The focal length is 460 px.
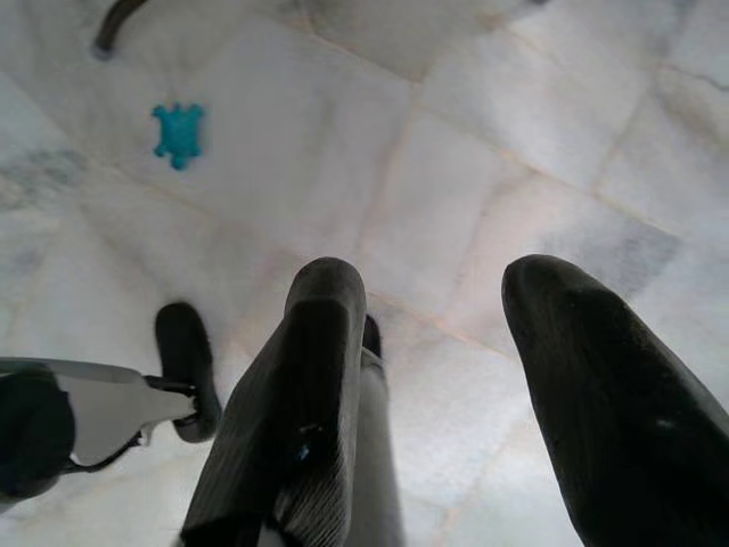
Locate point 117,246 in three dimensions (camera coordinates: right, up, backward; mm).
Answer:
(-356, 32, -649)

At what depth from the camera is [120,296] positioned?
25.65 inches

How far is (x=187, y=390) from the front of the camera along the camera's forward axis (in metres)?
0.59

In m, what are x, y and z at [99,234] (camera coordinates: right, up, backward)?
(-0.383, 0.050, -0.650)

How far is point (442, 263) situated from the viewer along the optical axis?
632 millimetres

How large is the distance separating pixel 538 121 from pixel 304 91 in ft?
1.06

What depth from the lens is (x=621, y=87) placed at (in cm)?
62.2

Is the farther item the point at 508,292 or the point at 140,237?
the point at 140,237

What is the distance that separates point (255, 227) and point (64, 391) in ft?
1.11

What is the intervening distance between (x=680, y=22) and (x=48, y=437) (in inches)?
33.37

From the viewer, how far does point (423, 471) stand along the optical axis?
64.3 centimetres

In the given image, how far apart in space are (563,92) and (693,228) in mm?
256

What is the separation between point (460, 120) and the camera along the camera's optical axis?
626 millimetres

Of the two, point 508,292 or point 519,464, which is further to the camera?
point 519,464

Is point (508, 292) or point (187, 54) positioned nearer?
point (508, 292)

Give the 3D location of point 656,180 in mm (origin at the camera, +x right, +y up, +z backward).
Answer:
(395, 121, -623)

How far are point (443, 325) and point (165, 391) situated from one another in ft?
1.19

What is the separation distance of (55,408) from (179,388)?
0.25 metres

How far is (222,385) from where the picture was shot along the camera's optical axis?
0.64 meters

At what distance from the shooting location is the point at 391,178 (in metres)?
0.63

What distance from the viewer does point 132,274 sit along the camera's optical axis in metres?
0.65
